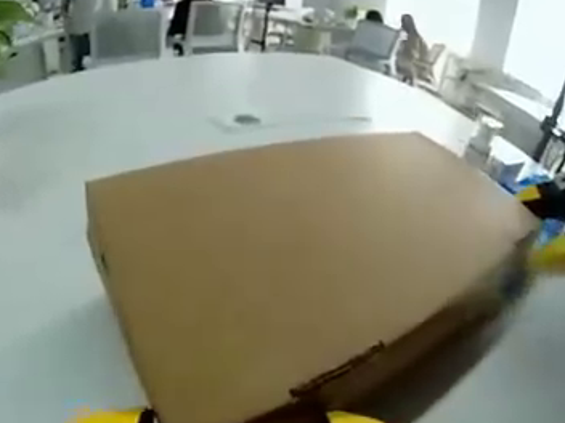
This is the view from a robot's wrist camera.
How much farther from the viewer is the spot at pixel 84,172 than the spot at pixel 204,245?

21.1 cm

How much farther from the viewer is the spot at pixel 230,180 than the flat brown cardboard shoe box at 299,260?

4.0 cm

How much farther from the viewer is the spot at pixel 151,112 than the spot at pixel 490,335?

27.3 cm

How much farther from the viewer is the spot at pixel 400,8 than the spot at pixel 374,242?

412.8 cm

